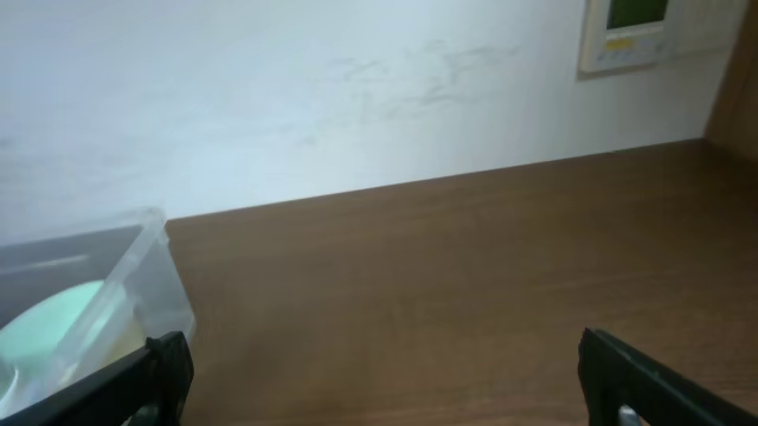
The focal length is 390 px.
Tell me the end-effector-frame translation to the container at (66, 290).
Left by 32.5 centimetres, down by 17.0 centimetres, forward by 25.4 centimetres
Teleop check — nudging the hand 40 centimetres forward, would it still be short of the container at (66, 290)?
No
